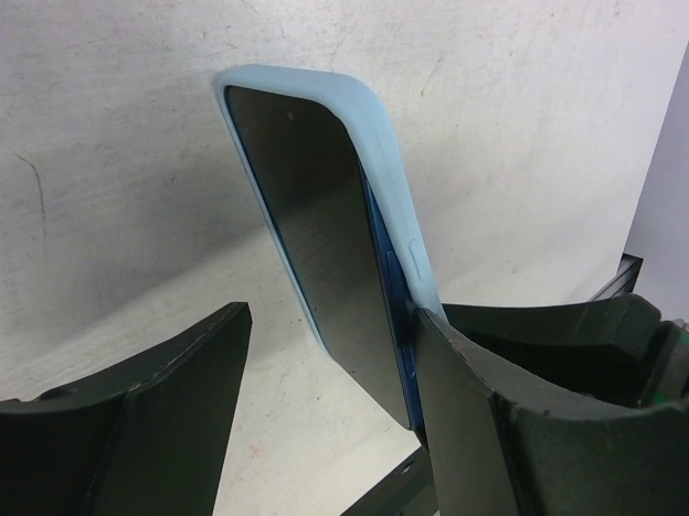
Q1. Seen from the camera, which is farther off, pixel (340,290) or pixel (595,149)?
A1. Pixel (595,149)

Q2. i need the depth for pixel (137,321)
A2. Around 162 millimeters

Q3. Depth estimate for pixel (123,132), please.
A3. Around 136 millimeters

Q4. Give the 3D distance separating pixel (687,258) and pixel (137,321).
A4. Around 650 millimeters

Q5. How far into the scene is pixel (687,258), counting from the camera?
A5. Around 552 millimeters

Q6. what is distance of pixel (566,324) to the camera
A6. Around 143 millimeters

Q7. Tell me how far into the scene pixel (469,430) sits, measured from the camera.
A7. Around 81 millimeters

